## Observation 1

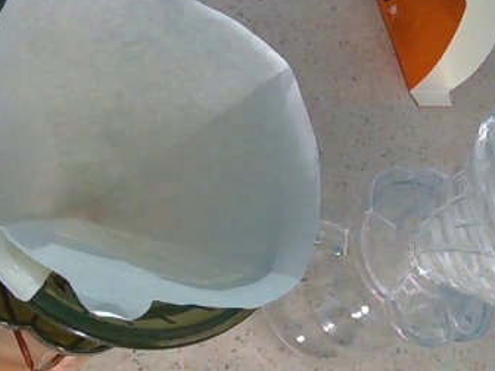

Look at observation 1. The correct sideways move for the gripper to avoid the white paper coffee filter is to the right.
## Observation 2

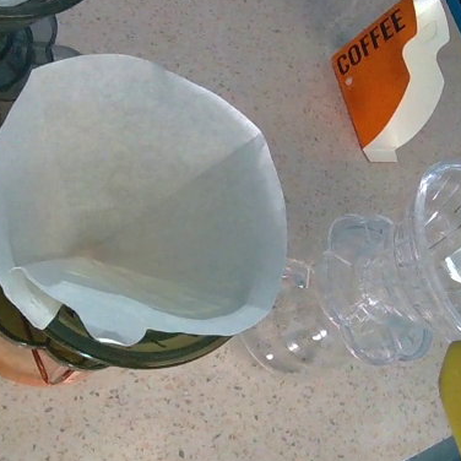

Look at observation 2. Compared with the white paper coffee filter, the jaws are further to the right in the image.
